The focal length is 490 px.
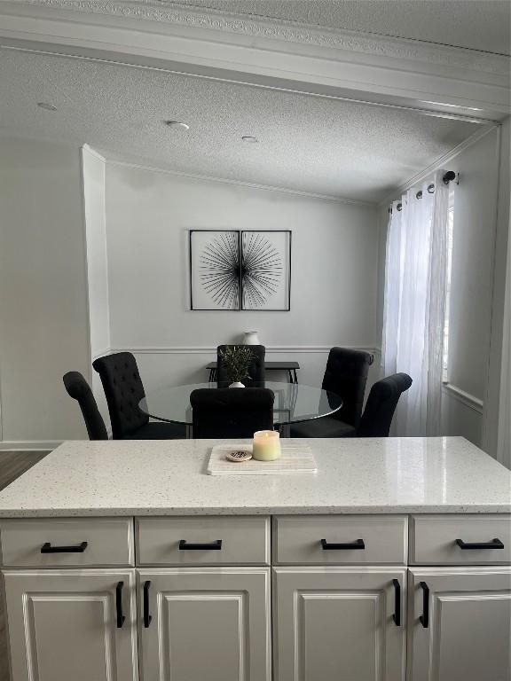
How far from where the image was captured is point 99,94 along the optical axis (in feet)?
10.7

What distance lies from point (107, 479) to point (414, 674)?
1078 millimetres

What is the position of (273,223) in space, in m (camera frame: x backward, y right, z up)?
(-5.24, 0.20, 1.25)

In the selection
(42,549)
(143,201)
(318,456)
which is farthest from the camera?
(143,201)

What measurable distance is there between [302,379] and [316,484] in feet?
12.8

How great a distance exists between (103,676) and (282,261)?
4.34 meters

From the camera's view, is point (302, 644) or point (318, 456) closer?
point (302, 644)

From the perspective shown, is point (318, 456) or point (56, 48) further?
point (56, 48)

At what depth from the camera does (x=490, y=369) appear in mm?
2594

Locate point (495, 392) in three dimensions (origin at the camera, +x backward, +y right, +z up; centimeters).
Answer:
(-254, 125, -27)

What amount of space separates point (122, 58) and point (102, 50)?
0.30 ft

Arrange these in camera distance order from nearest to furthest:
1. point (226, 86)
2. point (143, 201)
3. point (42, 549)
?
1. point (42, 549)
2. point (226, 86)
3. point (143, 201)

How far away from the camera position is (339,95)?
2381mm

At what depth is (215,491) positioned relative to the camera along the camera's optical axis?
57.2 inches

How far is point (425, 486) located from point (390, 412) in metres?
1.27

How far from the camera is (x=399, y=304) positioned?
417cm

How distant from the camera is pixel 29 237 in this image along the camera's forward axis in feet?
15.0

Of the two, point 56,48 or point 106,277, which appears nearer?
point 56,48

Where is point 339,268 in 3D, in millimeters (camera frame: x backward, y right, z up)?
(-5320, 913, 788)

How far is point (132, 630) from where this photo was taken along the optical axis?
1390 millimetres

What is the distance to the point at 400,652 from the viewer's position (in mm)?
1397

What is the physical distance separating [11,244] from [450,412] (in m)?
4.06

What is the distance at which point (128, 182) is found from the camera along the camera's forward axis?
512 centimetres
